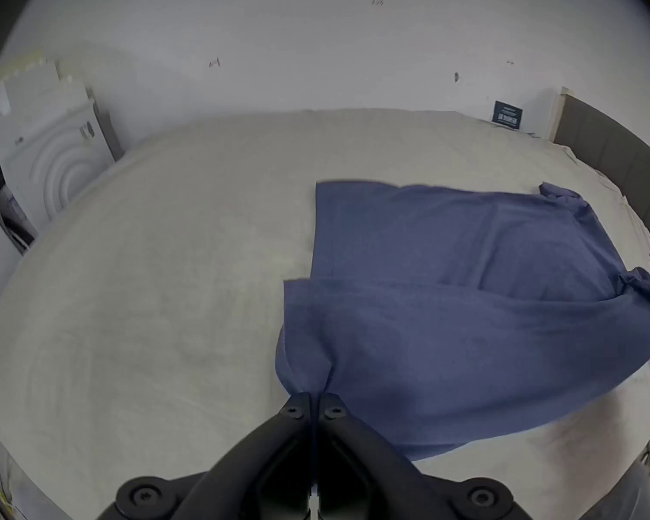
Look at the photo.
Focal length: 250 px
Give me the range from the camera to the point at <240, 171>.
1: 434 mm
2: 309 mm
1
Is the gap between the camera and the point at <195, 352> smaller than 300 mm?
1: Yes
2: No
1
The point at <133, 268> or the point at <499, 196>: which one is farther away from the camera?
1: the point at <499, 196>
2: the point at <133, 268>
1
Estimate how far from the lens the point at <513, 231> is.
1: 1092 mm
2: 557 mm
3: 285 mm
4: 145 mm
3
